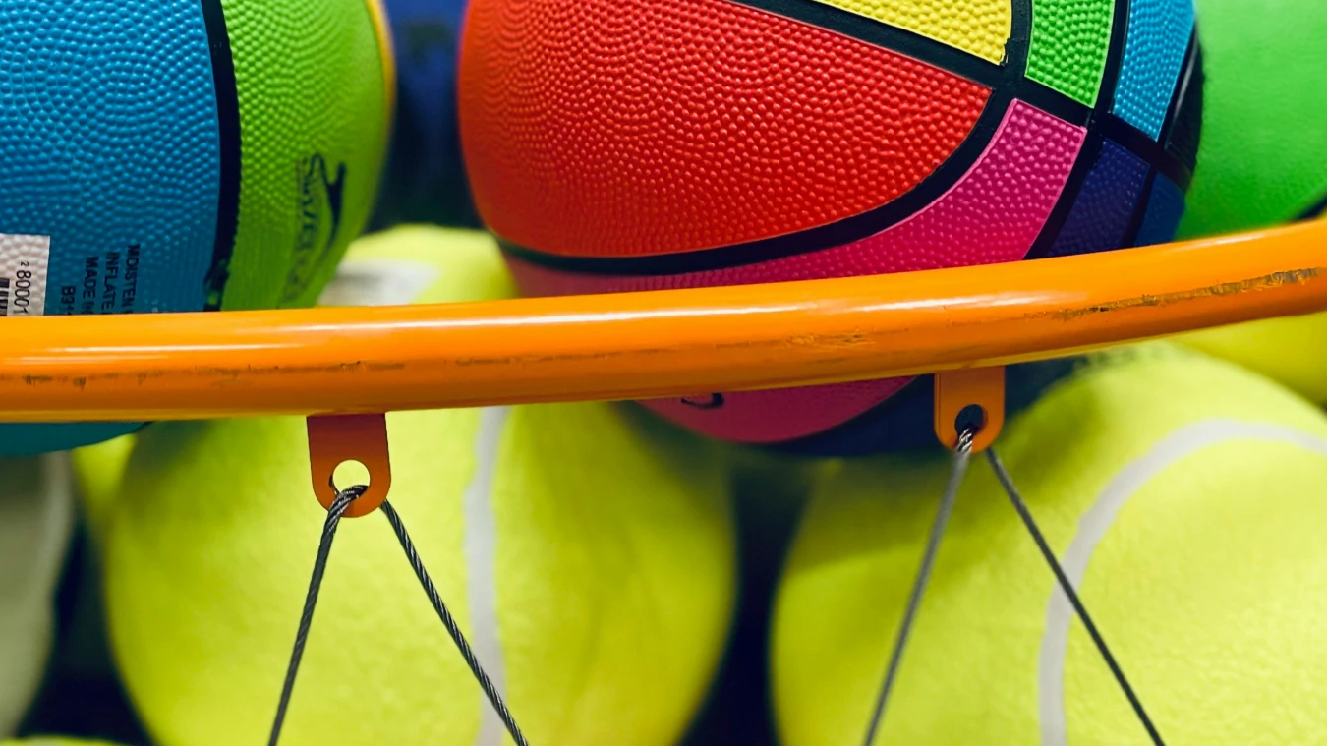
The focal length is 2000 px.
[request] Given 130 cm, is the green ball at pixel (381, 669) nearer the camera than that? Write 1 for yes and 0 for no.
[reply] 1
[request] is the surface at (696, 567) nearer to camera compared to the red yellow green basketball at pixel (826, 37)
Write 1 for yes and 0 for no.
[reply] 0
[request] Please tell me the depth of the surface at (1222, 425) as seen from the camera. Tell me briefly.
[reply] The surface at (1222, 425) sits 72.9 cm from the camera.
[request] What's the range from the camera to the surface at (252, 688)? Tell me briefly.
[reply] In camera coordinates, the surface at (252, 688) has a depth of 69.8 cm.
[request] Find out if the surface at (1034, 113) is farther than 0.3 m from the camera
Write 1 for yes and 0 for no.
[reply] 1
